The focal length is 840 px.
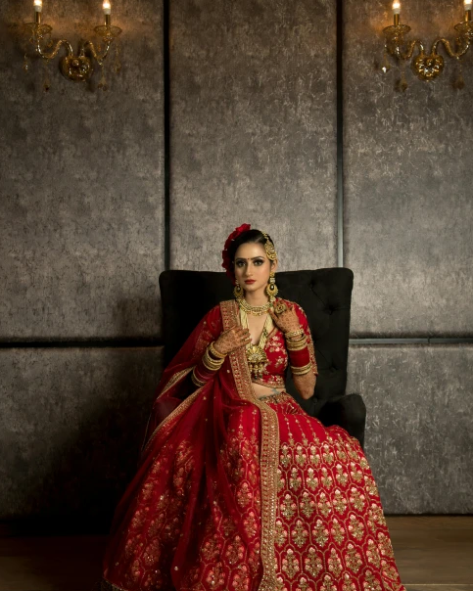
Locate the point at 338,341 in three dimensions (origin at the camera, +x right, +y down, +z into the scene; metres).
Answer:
(0.43, 0.20, 3.55)

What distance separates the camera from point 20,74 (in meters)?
4.23

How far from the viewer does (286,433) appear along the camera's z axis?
106 inches

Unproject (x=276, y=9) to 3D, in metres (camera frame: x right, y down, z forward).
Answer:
(0.20, -1.44, 4.25)

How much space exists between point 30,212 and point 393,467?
2211 mm

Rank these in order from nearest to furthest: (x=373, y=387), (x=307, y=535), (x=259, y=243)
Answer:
(x=307, y=535), (x=259, y=243), (x=373, y=387)

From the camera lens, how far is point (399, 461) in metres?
4.18

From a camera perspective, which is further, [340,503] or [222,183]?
[222,183]

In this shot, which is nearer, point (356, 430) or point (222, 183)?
point (356, 430)

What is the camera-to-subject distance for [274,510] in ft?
8.32

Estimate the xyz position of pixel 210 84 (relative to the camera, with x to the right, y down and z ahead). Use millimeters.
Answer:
(-132, -1056, 4230)

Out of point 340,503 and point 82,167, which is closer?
point 340,503

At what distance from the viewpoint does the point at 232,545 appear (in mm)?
2458

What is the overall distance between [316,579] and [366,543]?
0.68 feet

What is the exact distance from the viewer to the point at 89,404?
417 centimetres

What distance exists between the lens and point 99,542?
3.81 metres

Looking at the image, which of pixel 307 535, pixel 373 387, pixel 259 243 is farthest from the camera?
pixel 373 387

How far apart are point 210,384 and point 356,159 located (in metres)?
1.75

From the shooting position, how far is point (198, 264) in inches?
165

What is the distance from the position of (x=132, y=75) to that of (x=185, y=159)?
49cm

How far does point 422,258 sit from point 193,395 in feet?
5.86

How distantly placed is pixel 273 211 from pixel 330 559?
2091 mm

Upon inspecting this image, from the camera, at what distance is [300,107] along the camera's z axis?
13.9ft
